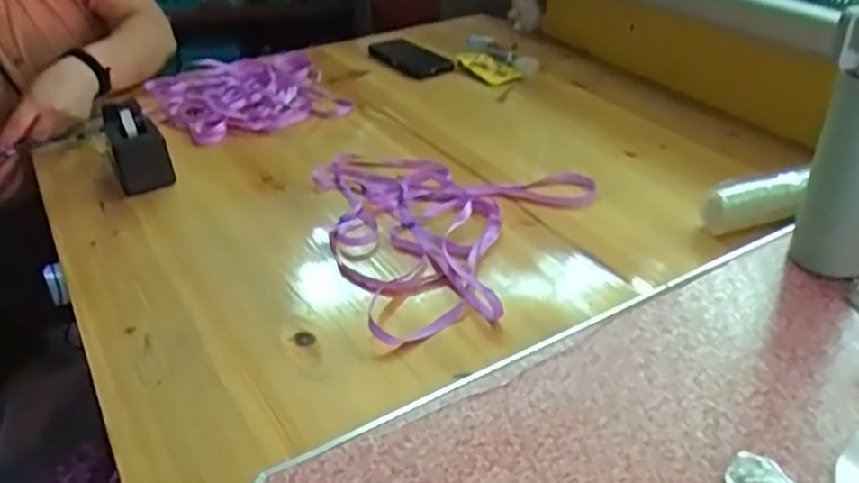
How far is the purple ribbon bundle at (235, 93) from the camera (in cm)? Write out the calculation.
Endpoints: (144, 83), (352, 107)
Actual size ≈ 32.2 cm
Size in pixels = sqrt((352 - 144)^2 + (107 - 83)^2) = 209 px
Focal length ≈ 710 px
Distance from the camera = focal length * actual size / size in pixels = 710 * 32.2 / 209 = 109.4 cm
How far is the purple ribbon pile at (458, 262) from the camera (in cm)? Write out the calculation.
Endpoints: (314, 183), (596, 184)
Actual size ≈ 31.2 cm
Size in pixels = sqrt((596 - 314)^2 + (184 - 183)^2) = 282 px
Distance from the camera = focal length * actual size / size in pixels = 710 * 31.2 / 282 = 78.6 cm
